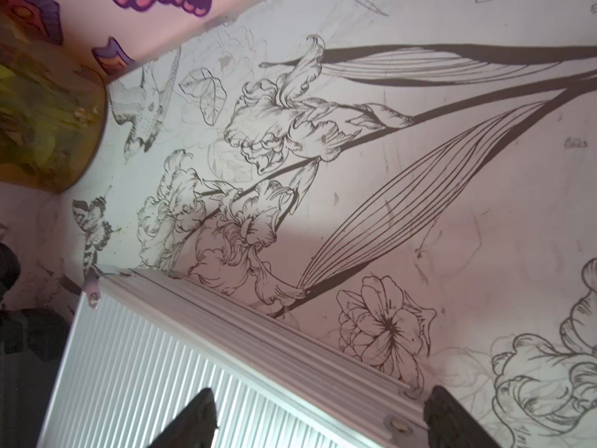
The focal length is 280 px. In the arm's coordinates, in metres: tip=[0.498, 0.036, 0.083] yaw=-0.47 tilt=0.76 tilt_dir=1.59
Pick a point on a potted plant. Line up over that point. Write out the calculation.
Potted plant: pixel (14, 108)
Spot straight below the gripper: (371, 364)
Offset right in the picture ≈ -0.311 m
Offset up in the picture ≈ 0.193 m
Picture right, in the arm's axes = (cos(yaw), sin(yaw)) = (cos(-0.47), sin(-0.47)) = (0.892, -0.453)
Picture up, in the arm's axes = (-sin(yaw), cos(yaw)) = (0.453, 0.892)
Move = offset right × picture right + offset up × picture up = -0.311 × (0.892, -0.453) + 0.193 × (0.453, 0.892) = (-0.190, 0.313) m
Target = tip + move = (0.498, 0.036) + (-0.190, 0.313) = (0.308, 0.349) m
Distance to move = √((-0.190)² + 0.313²) = 0.366 m
Lined up before the move (within 0.02 m)? 0.366 ≥ 0.02, so no
